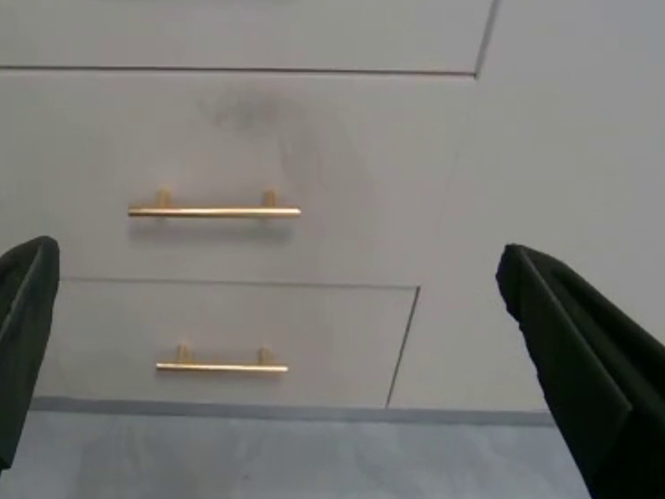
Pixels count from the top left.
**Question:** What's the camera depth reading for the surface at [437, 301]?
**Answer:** ~59.9 cm

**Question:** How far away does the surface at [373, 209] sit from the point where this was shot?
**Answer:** ~52.0 cm

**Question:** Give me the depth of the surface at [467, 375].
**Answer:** ~68.1 cm

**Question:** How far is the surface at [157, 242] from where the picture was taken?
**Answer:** ~52.5 cm

